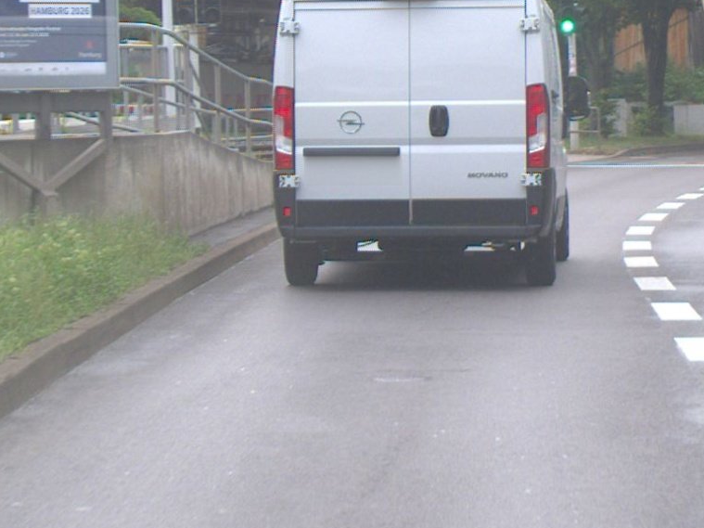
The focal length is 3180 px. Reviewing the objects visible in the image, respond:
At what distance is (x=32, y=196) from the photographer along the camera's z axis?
24.9 m

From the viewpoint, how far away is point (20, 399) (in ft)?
47.2

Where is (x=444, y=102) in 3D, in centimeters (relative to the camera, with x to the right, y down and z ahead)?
(65, -112, 2237)

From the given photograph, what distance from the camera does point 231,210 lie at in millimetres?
29001

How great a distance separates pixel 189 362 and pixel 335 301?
4.83 m

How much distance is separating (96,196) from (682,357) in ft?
29.8

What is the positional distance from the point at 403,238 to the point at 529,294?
968 mm

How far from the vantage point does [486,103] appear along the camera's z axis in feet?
73.2

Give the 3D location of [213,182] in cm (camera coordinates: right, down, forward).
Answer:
(-120, -70, 2757)

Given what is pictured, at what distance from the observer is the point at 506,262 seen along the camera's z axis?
75.7ft

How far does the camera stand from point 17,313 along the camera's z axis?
54.9 ft

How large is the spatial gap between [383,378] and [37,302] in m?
2.00

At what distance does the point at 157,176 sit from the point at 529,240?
447 cm

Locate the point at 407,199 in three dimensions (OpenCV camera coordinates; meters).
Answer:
(0.39, -0.45, 22.42)

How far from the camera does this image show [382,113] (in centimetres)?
2238

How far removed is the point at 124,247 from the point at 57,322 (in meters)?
4.07

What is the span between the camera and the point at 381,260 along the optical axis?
23442 millimetres

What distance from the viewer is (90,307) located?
60.8ft
